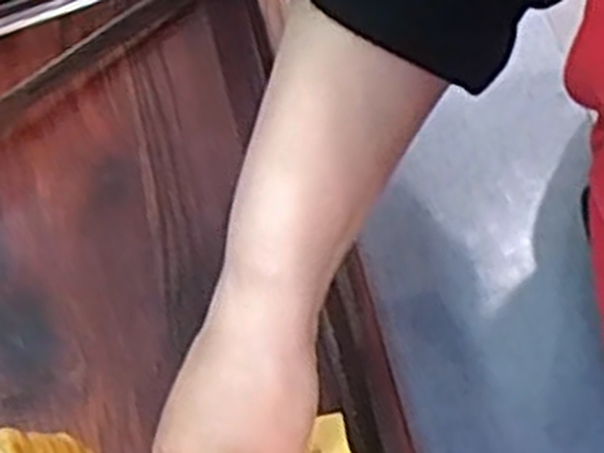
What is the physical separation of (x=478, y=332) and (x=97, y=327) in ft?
0.647

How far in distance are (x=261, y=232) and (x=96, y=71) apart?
258 mm

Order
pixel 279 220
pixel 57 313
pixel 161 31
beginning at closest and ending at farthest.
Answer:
pixel 279 220 < pixel 57 313 < pixel 161 31

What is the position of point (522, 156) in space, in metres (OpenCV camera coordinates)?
(0.122, -0.039, 0.560)

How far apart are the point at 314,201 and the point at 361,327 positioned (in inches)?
4.02

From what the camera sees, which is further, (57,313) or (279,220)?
(57,313)

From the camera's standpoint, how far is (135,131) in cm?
55.9

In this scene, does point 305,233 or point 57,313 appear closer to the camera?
point 305,233

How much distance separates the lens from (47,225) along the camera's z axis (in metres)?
0.535

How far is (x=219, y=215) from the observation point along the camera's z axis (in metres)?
0.532

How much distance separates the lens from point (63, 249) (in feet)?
1.734

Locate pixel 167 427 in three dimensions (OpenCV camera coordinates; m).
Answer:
(-0.053, 0.079, 0.381)

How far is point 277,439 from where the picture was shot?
375 mm

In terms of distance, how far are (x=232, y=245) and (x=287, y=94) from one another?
0.194 feet

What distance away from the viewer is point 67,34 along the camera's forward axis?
1.892ft

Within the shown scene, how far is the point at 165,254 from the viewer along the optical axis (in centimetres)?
52.3

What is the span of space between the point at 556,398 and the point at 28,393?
266 mm

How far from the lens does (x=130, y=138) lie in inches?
21.92

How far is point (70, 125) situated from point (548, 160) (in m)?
0.269

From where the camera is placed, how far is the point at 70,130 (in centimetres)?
56.0

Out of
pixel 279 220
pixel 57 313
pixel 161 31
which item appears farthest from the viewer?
pixel 161 31

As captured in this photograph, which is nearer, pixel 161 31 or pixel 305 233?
pixel 305 233

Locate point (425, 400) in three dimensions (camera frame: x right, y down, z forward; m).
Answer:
(0.062, 0.088, 0.497)
